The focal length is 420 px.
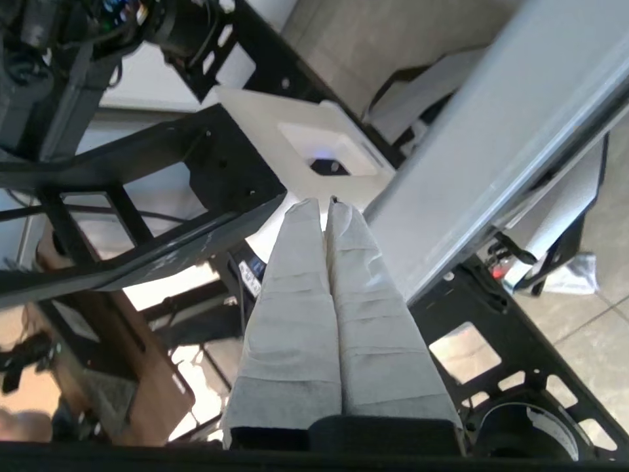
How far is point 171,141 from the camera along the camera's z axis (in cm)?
29.0

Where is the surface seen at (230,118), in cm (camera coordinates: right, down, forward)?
(-6.2, -8.5, 30.4)

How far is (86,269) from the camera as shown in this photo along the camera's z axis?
0.723 ft

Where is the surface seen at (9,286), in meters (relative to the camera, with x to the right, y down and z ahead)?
(-0.149, 0.025, 0.193)

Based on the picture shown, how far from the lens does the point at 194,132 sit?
296mm

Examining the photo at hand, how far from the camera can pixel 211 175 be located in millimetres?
300

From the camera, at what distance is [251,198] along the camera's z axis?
280mm

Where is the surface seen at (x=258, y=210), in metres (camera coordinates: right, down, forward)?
(-0.038, -0.017, 0.282)

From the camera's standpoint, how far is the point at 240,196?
0.289m

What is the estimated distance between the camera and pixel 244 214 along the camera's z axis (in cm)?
27.0

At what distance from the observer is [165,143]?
0.942ft

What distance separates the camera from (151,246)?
0.238 m
